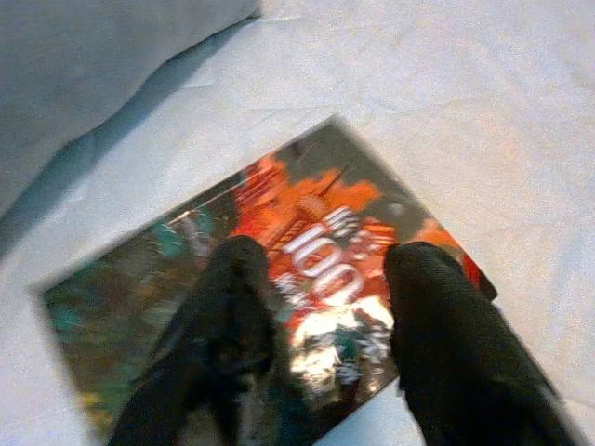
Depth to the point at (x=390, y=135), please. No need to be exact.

30 cm

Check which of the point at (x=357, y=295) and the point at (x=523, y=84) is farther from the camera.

the point at (x=523, y=84)

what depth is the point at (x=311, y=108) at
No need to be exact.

31 cm

